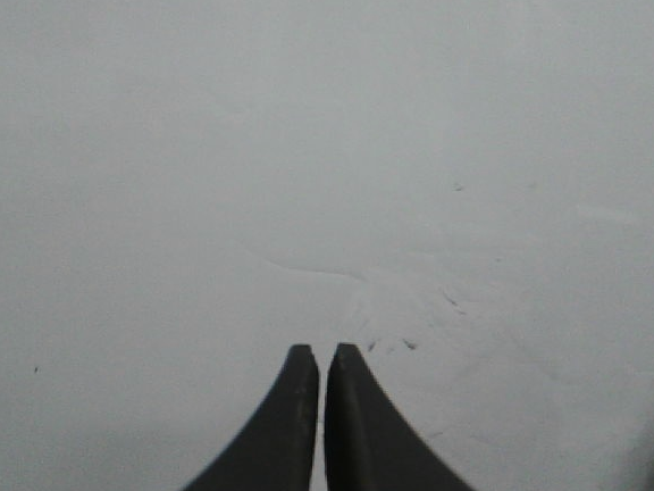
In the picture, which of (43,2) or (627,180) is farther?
(627,180)

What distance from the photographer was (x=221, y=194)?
23.8 centimetres

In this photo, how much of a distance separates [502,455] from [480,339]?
0.193ft

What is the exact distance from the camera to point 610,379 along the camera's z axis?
261mm

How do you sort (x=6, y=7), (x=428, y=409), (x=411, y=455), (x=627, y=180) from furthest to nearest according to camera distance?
(x=428, y=409)
(x=627, y=180)
(x=6, y=7)
(x=411, y=455)

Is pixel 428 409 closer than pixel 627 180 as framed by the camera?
No

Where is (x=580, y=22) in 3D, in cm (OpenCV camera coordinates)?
(10.4, -9.1, 22.8)

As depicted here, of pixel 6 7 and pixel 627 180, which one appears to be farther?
pixel 627 180

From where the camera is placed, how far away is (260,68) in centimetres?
22.7

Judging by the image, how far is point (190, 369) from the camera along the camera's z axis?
0.255m

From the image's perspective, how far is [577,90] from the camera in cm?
23.4

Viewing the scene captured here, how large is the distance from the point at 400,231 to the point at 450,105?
0.057 metres

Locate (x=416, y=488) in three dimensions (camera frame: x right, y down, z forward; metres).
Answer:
(0.011, 0.029, 0.069)

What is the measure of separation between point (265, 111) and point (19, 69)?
0.323 feet

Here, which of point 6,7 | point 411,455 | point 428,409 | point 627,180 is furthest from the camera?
point 428,409

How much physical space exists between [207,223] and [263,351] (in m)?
0.063

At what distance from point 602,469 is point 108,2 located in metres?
0.300

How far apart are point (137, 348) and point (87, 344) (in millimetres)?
22

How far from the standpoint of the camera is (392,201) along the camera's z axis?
24.1 centimetres

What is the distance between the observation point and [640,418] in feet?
0.873

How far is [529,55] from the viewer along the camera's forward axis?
230 mm

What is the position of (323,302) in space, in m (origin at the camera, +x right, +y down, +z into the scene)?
(-0.002, 0.026, 0.250)

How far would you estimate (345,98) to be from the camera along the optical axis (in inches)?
9.10
